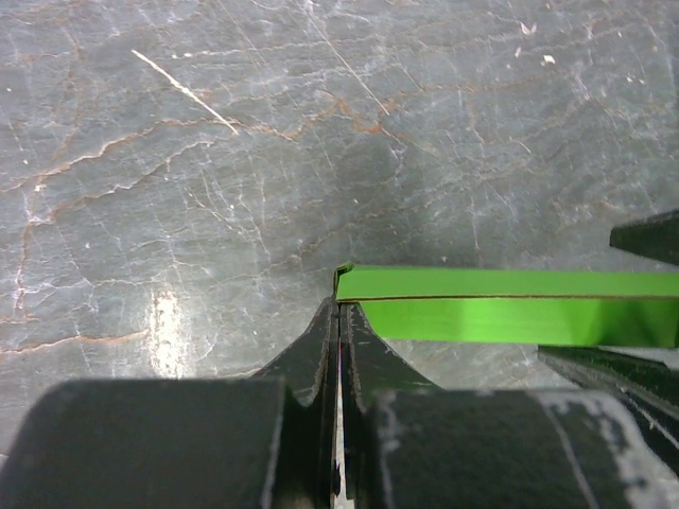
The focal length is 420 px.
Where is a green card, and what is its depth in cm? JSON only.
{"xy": [408, 302], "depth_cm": 14.8}
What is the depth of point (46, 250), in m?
0.204
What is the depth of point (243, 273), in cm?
22.3
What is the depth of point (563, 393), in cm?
3.3
